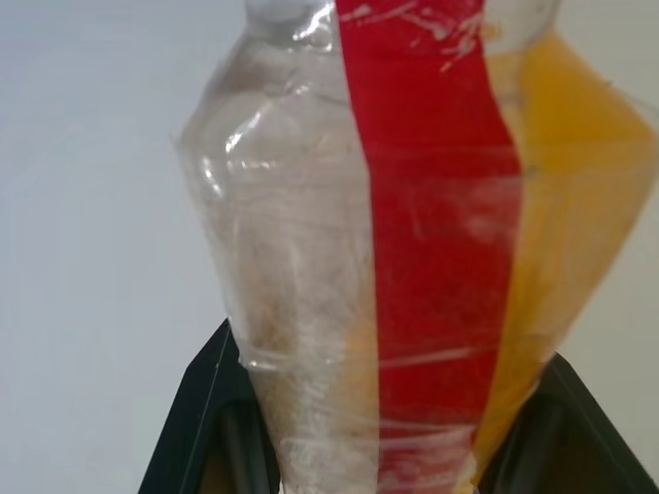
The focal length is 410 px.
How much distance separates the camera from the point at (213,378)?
That's 68 millimeters.

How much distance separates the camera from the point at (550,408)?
That's 66 millimeters.

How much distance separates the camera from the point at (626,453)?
That's 62 millimeters.

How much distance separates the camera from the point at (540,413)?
That's 66 millimeters.

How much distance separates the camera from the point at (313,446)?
That's 64 millimeters.

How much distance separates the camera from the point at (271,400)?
That's 62 millimeters.

